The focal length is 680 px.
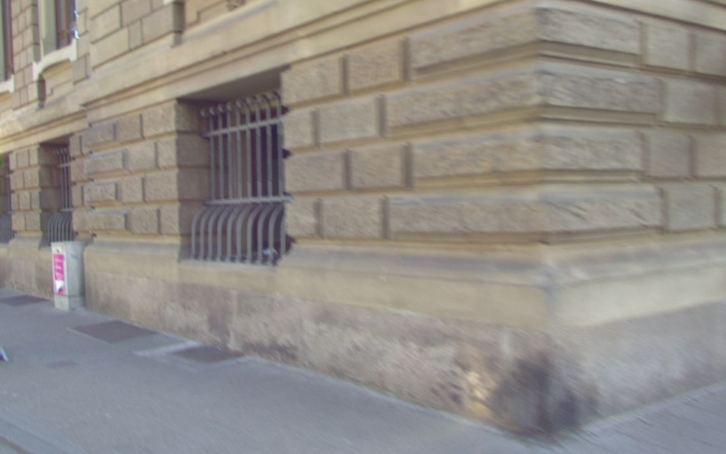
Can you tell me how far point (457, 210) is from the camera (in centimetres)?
484

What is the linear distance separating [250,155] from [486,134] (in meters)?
4.10

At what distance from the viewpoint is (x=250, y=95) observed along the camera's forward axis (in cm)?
767

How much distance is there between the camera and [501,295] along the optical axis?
14.9 ft

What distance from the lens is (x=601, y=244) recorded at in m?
4.84

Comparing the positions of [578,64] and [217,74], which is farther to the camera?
[217,74]

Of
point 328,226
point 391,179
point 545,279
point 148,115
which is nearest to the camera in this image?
point 545,279

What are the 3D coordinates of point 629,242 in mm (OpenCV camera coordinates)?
(1818, 102, 4999)

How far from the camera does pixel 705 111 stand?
5564 mm

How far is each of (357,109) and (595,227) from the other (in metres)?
2.01

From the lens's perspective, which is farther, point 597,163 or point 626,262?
point 626,262

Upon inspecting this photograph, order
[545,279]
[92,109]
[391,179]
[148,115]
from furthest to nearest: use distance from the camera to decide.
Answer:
[92,109] → [148,115] → [391,179] → [545,279]

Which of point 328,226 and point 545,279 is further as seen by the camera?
point 328,226

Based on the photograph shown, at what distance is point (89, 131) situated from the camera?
944 centimetres

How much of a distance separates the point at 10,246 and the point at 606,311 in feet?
38.2

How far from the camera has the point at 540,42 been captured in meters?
4.36

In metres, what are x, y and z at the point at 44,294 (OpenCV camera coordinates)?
(-5.45, 1.14, 11.16)

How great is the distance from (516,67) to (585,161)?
72 cm

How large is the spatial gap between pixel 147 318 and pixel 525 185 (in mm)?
5263

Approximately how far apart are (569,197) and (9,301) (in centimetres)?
1051

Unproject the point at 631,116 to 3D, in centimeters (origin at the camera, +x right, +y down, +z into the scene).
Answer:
(181, -74, 493)

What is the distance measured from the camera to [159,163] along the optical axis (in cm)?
791

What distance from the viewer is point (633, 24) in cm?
487
